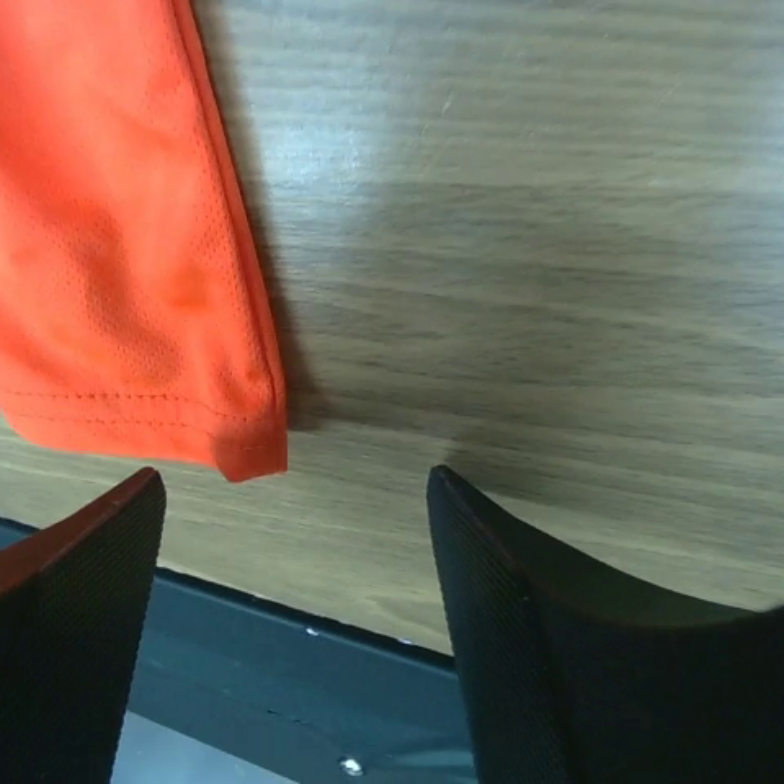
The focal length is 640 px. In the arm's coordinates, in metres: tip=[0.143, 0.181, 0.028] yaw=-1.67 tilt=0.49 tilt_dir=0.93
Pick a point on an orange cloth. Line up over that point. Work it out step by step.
Orange cloth: pixel (17, 196)
Going straight down, the gripper lands at: (323, 435)
Offset right in the picture: about -0.073 m
Offset up in the picture: about 0.055 m
Picture right, in the arm's axes = (cos(yaw), sin(yaw)) = (cos(-1.67), sin(-1.67)) = (-0.099, -0.995)
Picture up, in the arm's axes = (-sin(yaw), cos(yaw)) = (0.995, -0.099)
Move = offset right * picture right + offset up * picture up = -0.073 * (-0.099, -0.995) + 0.055 * (0.995, -0.099) = (0.062, 0.067) m
Goal = tip + move = (0.143, 0.181) + (0.062, 0.067) = (0.205, 0.248) m
Distance to move = sqrt(0.062^2 + 0.067^2) = 0.091 m
Lined up already (within 0.02 m)? 0.091 >= 0.02, so no
